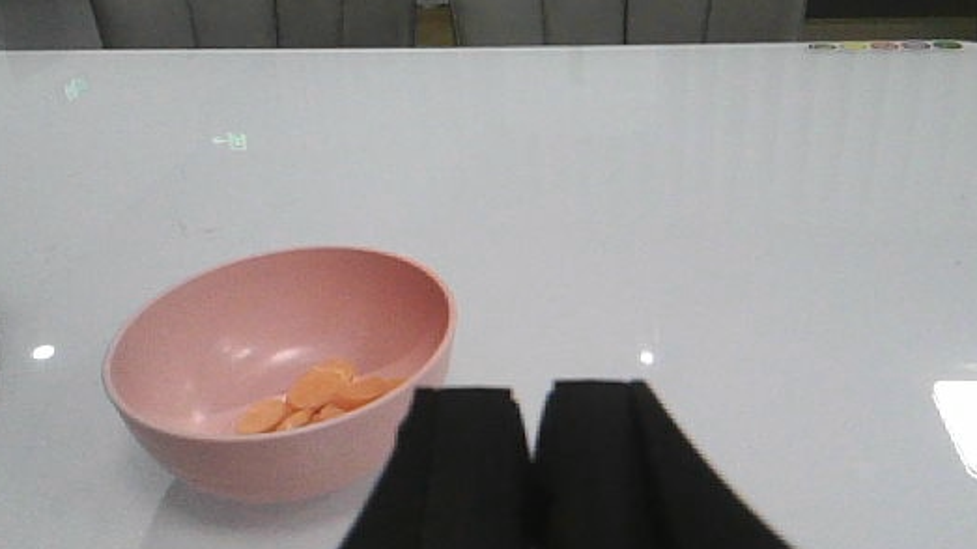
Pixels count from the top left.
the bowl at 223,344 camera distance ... 40.9 cm
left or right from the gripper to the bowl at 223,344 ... left
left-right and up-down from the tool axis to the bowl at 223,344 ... 13.3 cm to the left, then 13.2 cm down
